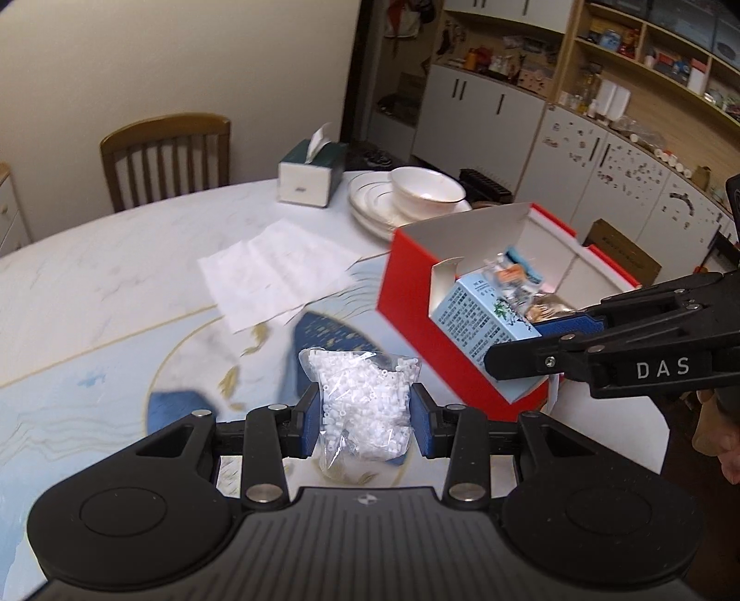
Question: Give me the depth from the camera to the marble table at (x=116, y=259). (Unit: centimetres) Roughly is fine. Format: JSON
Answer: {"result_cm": 39}

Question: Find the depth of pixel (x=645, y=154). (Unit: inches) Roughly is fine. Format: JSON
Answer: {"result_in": 47}

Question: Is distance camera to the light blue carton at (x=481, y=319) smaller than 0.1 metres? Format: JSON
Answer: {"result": false}

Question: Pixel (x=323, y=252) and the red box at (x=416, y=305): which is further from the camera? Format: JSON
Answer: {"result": "pixel (x=323, y=252)"}

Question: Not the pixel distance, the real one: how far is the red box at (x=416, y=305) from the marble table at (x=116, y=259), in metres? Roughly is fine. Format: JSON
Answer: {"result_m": 0.41}

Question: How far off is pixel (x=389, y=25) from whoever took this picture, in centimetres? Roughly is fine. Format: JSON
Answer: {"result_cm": 221}

